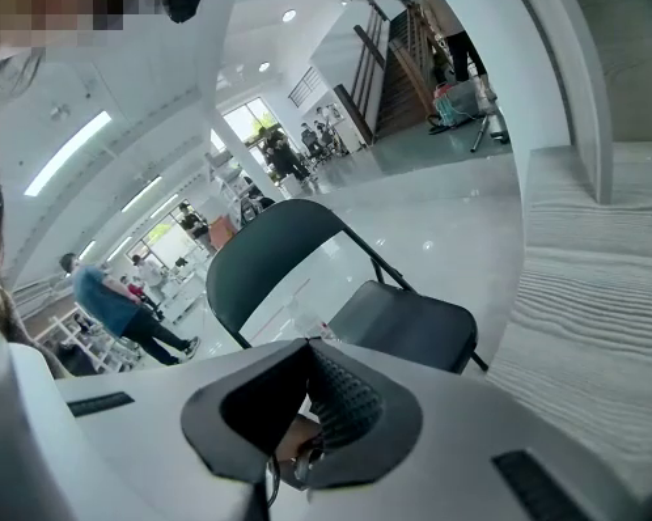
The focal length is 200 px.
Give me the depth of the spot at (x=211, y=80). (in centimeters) approx. 192.5 cm
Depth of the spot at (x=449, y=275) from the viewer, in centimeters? approx. 99.8 cm
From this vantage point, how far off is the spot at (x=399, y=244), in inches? approx. 56.6 in
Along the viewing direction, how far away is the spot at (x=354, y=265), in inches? approx. 61.3 in
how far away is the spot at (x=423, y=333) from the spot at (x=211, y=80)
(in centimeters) approx. 370.1 cm
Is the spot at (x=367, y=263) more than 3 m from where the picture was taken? no
